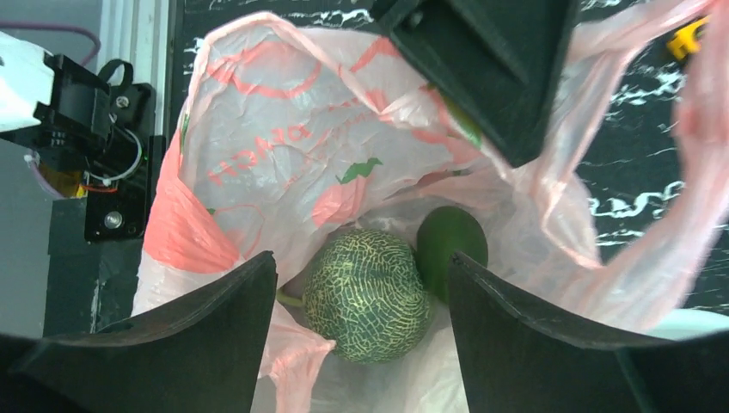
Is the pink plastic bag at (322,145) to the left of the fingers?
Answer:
Yes.
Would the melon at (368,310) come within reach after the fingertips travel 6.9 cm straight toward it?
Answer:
No.
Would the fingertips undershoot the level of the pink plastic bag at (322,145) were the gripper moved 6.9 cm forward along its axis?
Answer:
Yes.
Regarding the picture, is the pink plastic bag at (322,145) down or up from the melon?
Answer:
up
